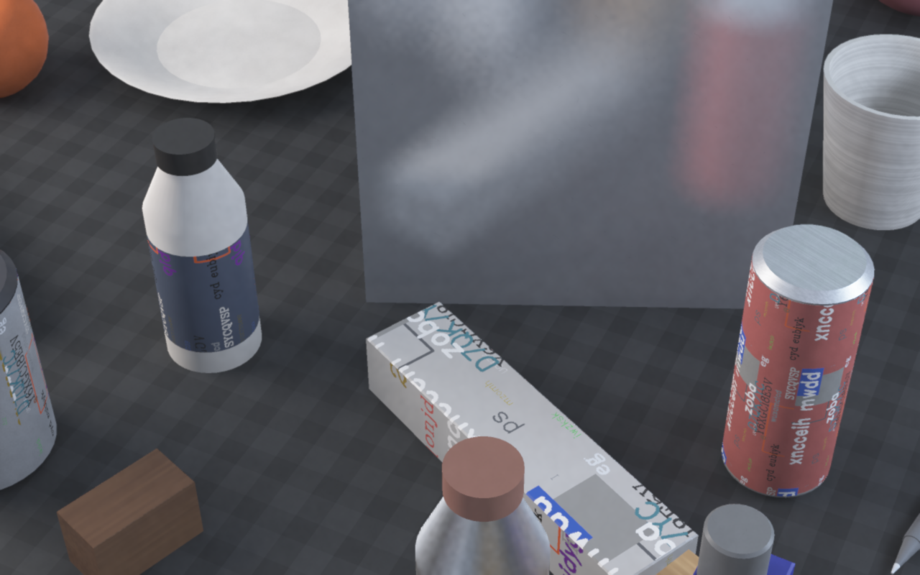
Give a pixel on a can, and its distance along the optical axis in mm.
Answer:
[795,358], 683 mm

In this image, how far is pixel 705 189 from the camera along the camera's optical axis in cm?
79.7

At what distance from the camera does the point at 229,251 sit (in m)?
0.770

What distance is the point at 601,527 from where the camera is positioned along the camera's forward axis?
68.8cm

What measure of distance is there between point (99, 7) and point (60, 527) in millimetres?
460

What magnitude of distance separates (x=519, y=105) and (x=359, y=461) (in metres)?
0.194

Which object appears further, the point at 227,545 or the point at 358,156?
the point at 358,156

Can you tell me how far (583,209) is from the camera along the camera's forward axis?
2.653ft

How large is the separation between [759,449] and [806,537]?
0.156 ft

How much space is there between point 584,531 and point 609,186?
0.197 meters

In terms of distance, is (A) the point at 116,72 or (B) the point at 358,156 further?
(A) the point at 116,72

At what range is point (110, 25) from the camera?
1.040m

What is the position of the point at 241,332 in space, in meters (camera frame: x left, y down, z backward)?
(0.114, 0.023, -0.807)

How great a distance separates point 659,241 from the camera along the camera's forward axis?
0.821 metres

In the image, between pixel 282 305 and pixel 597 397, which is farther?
pixel 282 305

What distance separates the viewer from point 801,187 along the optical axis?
0.933 metres

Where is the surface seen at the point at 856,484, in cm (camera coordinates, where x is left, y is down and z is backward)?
(-19.4, 9.6, -75.6)

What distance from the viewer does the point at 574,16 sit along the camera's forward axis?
0.731 metres

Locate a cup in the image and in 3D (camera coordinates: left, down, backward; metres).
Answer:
(870, 138), at (-0.227, -0.082, -0.852)
